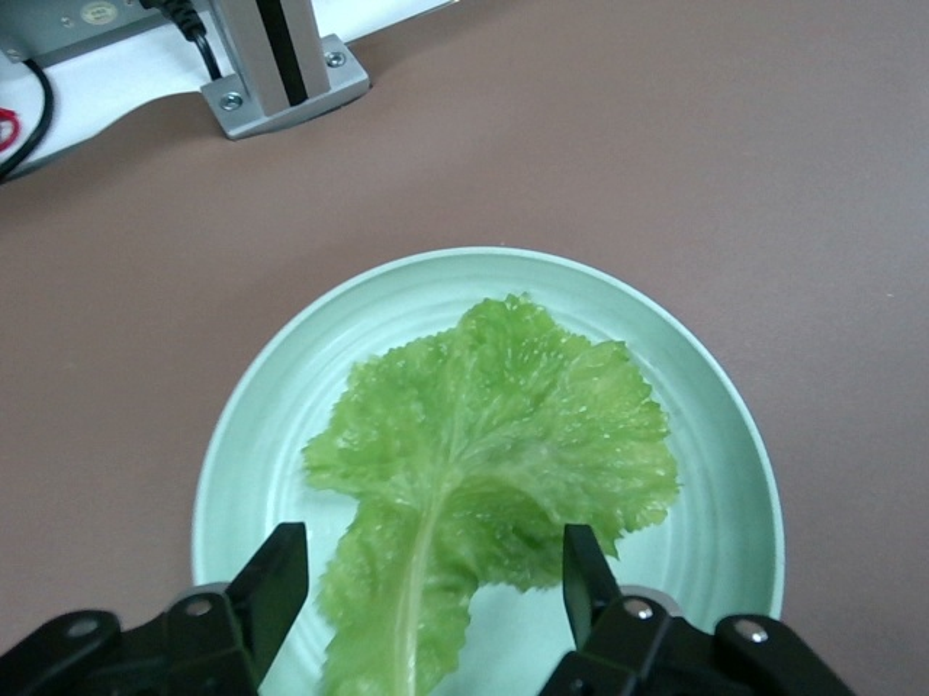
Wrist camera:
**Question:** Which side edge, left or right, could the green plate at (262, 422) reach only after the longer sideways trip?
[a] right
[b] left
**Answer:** a

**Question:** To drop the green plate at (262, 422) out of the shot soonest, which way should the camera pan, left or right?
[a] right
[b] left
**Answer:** a

